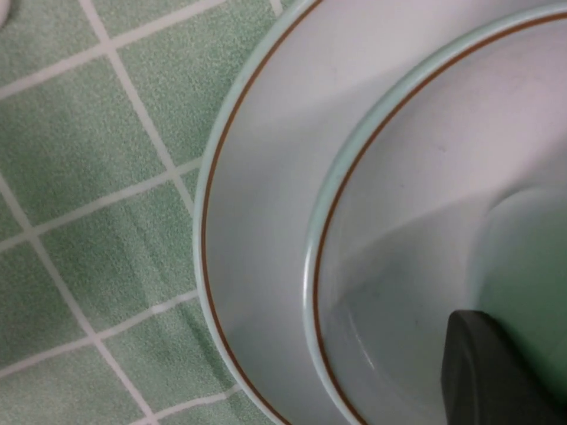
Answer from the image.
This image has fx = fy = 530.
Could you estimate how far the point at (74,73) is from the camera? A rough figure will do. approx. 15 centimetres
what is distance between the bowl near (414,177) and the point at (134,224)
A rough figure will do. approx. 9 centimetres
depth of the point at (134,224)
A rough figure will do. approx. 17 centimetres
Report the depth value at the bowl near (414,177). A rough figure will do. approx. 16 centimetres
How far into the scene is the point at (169,152), counting from the camera? A rough figure will do. approx. 16 centimetres
